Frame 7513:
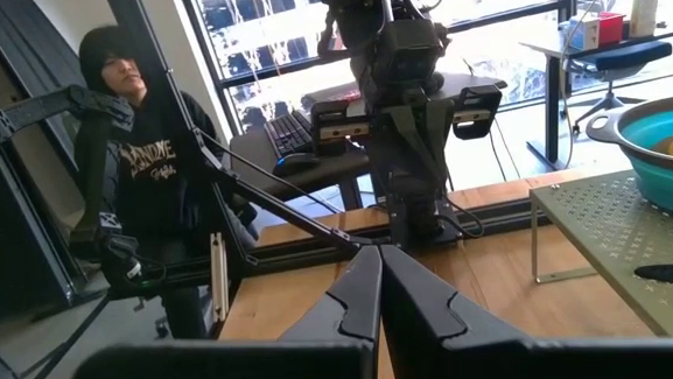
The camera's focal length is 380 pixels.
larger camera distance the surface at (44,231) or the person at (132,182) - The surface at (44,231)
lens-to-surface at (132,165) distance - 1.32 m
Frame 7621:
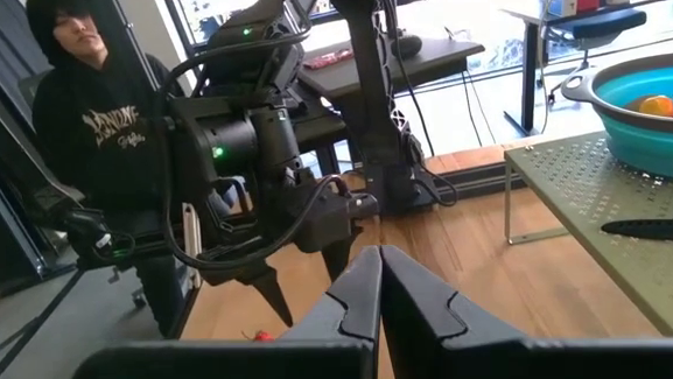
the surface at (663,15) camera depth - 2.97 m
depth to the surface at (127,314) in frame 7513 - 2.10 m
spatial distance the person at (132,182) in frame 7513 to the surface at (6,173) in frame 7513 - 1.31 m
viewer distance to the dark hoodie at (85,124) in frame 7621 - 1.25 m
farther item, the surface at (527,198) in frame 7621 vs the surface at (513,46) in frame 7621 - The surface at (513,46) in frame 7621
